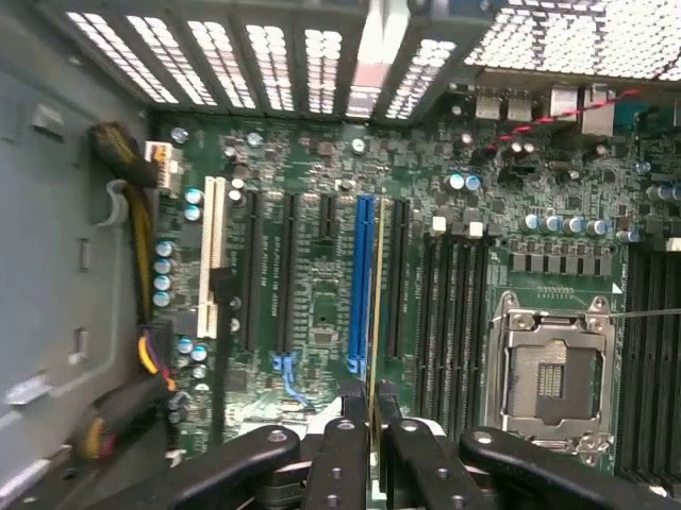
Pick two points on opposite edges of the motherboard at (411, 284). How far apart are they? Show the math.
Real span: about 27.3 cm
Opposite edges: (156, 276), (627, 292)
Apparent span = sqrt((627 - 156)^2 + (292 - 276)^2) = 471 px
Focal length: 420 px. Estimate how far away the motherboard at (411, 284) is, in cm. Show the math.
Depth = focal length * real span / apparent span = 420 * 27.3 / 471 = 24.3 cm
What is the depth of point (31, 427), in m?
0.148
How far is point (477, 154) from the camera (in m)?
0.236
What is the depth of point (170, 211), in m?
0.234
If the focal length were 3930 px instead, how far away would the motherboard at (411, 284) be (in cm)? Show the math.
Depth = focal length * real span / apparent span = 3930 * 27.3 / 471 = 227.8 cm
